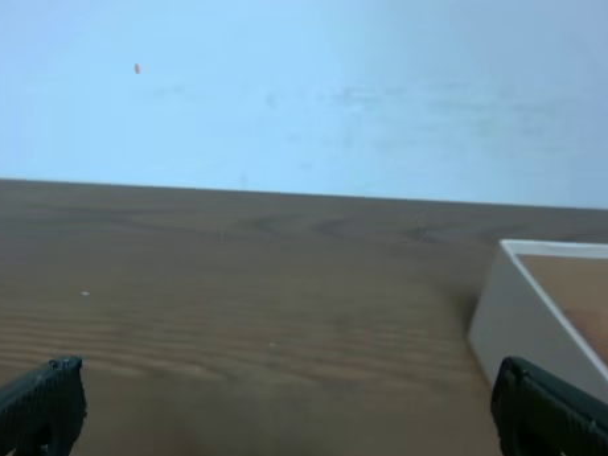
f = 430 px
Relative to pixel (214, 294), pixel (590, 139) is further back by 18.3 cm.
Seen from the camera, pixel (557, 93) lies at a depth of 56.5 cm.
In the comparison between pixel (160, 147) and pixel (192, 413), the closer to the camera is pixel (192, 413).
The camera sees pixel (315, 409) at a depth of 30.8 cm.
